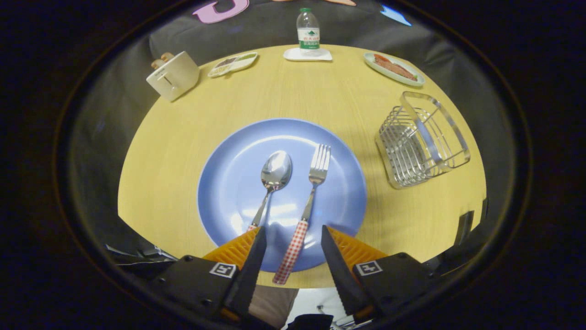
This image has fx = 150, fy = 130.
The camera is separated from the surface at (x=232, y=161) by 202 millimetres.
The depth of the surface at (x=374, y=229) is 155 millimetres.
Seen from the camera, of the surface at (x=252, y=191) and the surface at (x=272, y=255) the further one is the surface at (x=252, y=191).
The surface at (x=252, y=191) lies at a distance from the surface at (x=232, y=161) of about 59 millimetres.
